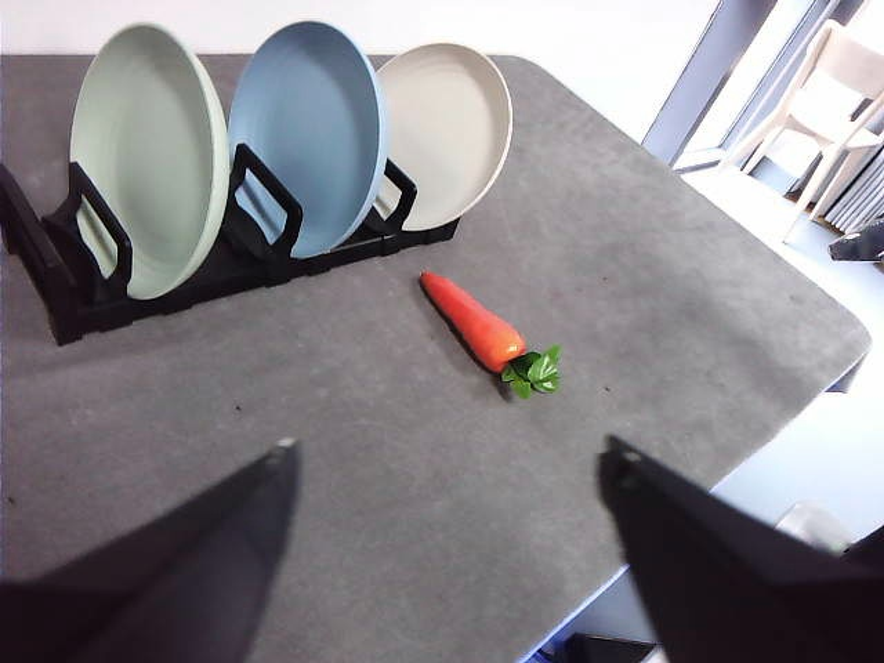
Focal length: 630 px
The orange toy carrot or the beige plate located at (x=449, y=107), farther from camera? the beige plate
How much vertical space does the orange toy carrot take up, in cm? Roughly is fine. 4 cm
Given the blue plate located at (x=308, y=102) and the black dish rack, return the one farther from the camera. the blue plate
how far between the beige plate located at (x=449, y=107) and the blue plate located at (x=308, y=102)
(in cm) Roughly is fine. 17 cm
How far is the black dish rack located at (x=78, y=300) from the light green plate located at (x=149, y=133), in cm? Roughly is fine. 14 cm
